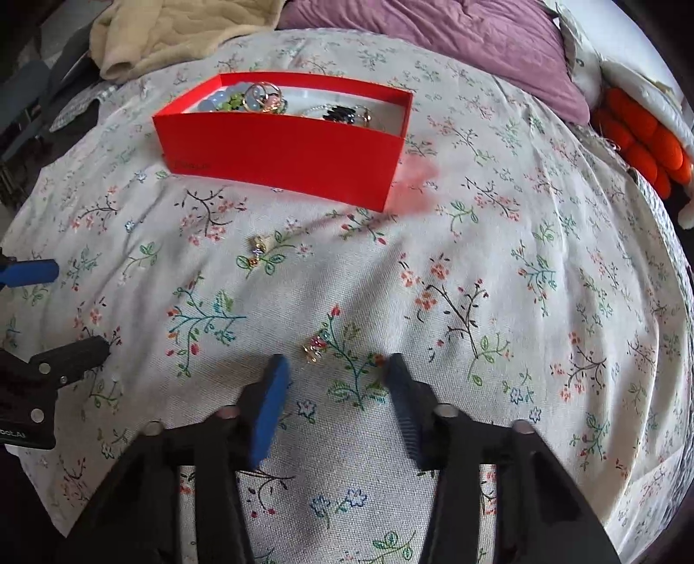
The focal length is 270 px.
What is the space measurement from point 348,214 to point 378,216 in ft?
0.062

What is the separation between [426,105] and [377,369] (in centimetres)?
29.5

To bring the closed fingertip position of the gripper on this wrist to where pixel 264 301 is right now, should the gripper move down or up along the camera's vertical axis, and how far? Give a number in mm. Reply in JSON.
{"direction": "up", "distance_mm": 32}

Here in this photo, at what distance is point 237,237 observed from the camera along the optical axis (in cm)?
14.6

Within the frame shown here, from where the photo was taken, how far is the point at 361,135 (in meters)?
0.122

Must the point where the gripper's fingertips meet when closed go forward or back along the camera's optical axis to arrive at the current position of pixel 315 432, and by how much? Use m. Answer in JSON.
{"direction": "back", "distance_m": 0.026}

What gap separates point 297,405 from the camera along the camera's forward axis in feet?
0.358

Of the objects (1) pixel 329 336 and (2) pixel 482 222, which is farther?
(2) pixel 482 222

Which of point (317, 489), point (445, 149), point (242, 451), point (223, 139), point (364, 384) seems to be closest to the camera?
point (242, 451)

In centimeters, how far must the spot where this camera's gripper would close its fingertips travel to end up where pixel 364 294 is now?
3.8

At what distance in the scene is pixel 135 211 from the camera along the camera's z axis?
0.150 meters

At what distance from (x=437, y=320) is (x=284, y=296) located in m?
0.079

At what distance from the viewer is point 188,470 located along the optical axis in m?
0.084

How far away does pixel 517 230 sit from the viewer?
0.543 feet

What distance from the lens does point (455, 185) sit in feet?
0.596

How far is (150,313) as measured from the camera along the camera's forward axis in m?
0.120

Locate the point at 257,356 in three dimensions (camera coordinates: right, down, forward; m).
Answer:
(-0.039, 0.029, 0.119)

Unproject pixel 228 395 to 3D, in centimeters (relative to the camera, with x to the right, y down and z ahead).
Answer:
(-5.0, 4.6, 10.7)

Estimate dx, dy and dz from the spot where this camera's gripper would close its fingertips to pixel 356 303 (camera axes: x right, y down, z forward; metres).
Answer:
(0.007, -0.031, 0.004)

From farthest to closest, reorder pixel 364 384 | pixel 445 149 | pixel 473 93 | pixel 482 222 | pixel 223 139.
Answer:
pixel 473 93, pixel 445 149, pixel 482 222, pixel 223 139, pixel 364 384

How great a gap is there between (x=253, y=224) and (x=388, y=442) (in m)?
0.137

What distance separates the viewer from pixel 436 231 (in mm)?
155

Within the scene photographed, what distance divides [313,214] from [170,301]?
0.323 ft

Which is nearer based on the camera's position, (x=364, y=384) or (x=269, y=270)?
(x=364, y=384)

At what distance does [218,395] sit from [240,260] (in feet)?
0.241

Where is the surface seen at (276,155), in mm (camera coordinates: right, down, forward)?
(-39, -84, 145)
